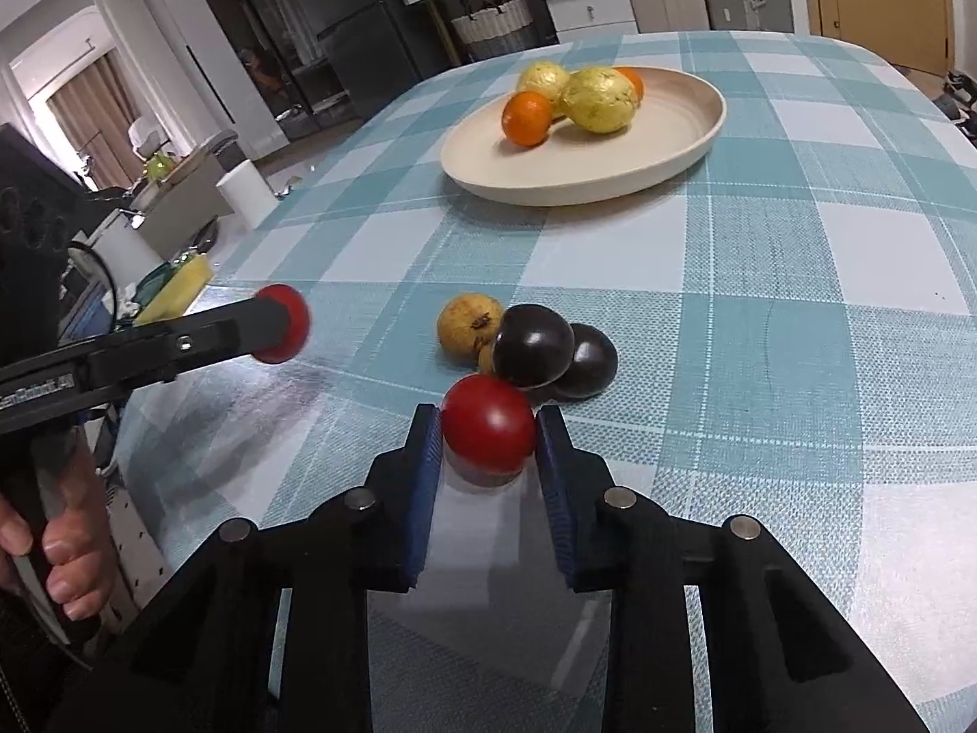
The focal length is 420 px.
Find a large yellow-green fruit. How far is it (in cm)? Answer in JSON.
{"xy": [597, 98], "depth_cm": 23.1}
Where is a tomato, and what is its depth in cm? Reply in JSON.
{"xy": [487, 419], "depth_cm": 11.7}
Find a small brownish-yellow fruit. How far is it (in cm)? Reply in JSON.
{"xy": [468, 321], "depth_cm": 16.0}
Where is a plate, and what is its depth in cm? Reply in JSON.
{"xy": [578, 166], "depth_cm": 24.6}
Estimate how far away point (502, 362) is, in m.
0.12
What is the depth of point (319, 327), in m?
0.24
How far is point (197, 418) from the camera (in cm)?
22.5
